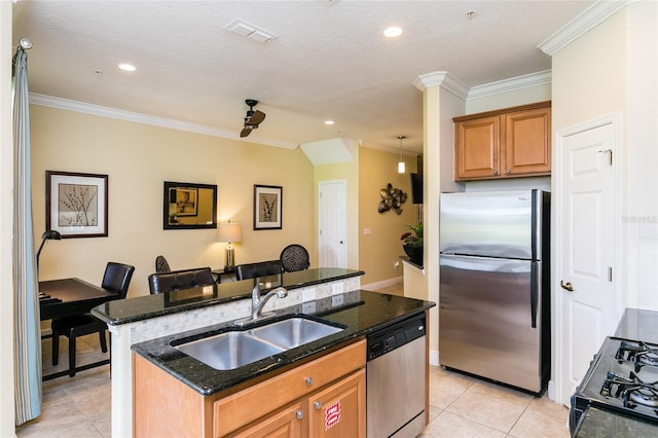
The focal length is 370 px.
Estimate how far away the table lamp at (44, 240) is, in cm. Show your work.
Edges: (60, 233), (36, 262)
Real span ≈ 33.3 cm
Span in the image = √((60 - 36)² + (262 - 233)²) = 38 px
Distance = focal length × real span / span in the image = 370 × 33.3 / 38 = 324.2 cm
